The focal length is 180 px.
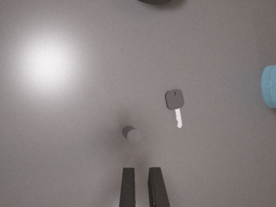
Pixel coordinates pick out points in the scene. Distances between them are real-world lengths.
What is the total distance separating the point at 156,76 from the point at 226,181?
0.21 meters

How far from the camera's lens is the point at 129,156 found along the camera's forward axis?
20.3 cm

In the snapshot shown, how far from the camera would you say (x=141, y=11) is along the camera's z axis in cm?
20.1

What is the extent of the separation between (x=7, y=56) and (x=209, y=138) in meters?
0.28

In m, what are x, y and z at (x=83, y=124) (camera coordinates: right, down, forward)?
(-0.058, 0.022, 0.186)

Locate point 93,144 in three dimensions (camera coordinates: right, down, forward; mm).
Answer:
(-49, 45, 190)

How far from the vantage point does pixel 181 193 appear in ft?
0.75

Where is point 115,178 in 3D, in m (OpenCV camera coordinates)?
(-0.026, 0.088, 0.199)

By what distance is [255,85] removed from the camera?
0.882 ft

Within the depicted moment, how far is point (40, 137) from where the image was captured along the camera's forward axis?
17.2cm

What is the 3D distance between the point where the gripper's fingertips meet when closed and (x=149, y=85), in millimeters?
108

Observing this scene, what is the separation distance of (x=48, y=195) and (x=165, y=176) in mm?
149

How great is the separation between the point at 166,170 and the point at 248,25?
28.2cm

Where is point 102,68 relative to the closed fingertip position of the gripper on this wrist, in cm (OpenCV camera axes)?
(-4.1, -9.4, 5.9)

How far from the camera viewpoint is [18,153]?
16.4cm

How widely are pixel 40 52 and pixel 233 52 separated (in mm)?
269

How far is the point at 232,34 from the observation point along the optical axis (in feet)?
0.82

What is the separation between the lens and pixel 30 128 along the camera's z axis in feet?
0.55

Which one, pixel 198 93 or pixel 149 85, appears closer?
pixel 149 85

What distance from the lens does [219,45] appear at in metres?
0.24

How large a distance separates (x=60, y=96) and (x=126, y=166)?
4.32 inches

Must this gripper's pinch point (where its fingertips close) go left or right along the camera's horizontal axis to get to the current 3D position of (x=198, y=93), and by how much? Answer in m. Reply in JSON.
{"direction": "right", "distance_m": 0.077}
